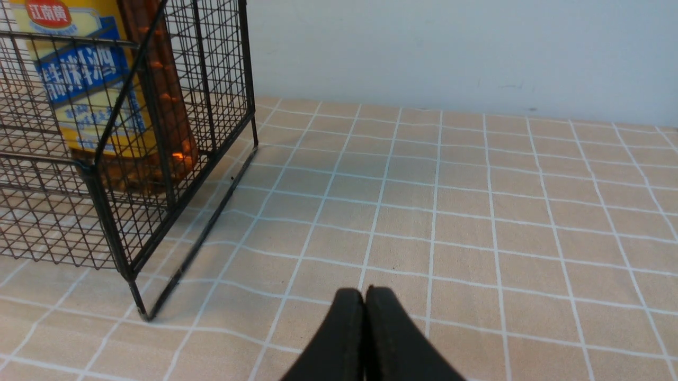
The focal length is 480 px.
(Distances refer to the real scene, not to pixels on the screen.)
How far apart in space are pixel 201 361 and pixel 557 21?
492 millimetres

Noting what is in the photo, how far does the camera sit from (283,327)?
0.316 m

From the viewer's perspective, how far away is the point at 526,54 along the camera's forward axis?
551 millimetres

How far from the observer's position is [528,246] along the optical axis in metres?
0.388

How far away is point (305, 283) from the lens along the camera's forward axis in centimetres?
34.9

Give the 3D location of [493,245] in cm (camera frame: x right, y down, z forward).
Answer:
(12.4, 4.1, 38.8)

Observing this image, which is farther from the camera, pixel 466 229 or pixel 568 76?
pixel 568 76

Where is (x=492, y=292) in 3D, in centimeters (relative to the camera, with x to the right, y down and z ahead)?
(11.0, 7.0, 34.6)

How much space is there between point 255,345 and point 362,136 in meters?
0.290

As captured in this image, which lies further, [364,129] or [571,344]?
[364,129]

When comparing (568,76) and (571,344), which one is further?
(568,76)

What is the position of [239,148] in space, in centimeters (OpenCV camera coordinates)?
(-10.5, -4.9, 50.6)

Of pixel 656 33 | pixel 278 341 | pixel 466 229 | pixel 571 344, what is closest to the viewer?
pixel 571 344

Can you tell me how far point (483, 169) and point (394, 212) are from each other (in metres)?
0.122

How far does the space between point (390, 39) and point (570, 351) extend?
0.518 meters

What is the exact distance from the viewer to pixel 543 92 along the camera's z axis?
1.894 feet

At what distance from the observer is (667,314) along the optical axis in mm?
334

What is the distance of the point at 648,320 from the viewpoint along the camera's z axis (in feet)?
1.079

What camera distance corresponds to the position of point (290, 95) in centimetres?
62.3

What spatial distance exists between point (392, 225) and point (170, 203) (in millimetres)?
178

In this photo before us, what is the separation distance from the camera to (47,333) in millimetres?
305

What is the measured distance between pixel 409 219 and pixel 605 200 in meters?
0.188

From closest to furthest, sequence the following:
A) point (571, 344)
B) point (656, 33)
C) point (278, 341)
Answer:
1. point (571, 344)
2. point (278, 341)
3. point (656, 33)
